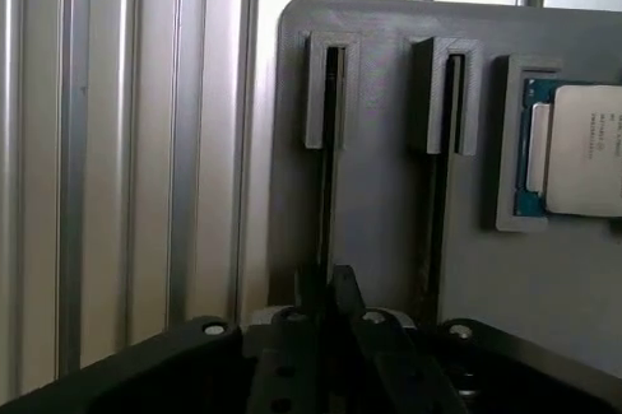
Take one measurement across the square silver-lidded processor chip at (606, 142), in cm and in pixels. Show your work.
Real span ≈ 4.2 cm
Edges: (600, 215), (612, 86)
Span in the image = √((612 − 600)² + (215 − 86)²) = 130 px
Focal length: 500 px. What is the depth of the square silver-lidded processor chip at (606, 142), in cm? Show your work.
Depth = focal length × real span ÷ span in the image = 500 × 4.2 ÷ 130 = 16.2 cm
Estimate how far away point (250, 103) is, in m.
0.18
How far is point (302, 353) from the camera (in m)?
0.09
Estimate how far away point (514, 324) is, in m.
0.18
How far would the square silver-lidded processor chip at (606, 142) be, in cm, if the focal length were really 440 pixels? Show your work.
Depth = focal length × real span ÷ span in the image = 440 × 4.2 ÷ 130 = 14.2 cm
